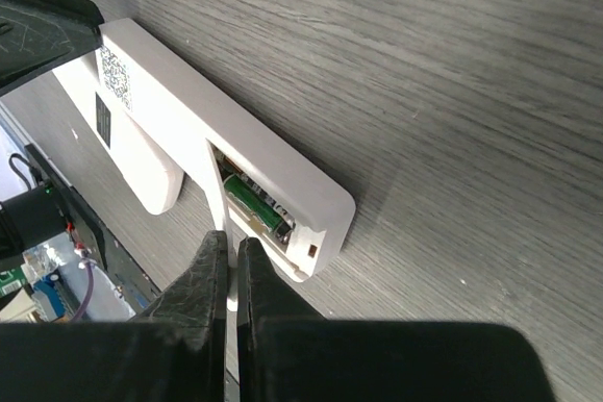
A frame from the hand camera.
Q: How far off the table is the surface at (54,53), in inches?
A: approximately 1.6 in
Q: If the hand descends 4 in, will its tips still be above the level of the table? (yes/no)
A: no
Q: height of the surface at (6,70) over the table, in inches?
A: approximately 2.4 in
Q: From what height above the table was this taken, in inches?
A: approximately 4.0 in
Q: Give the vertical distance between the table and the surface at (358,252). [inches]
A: approximately 0.0 in
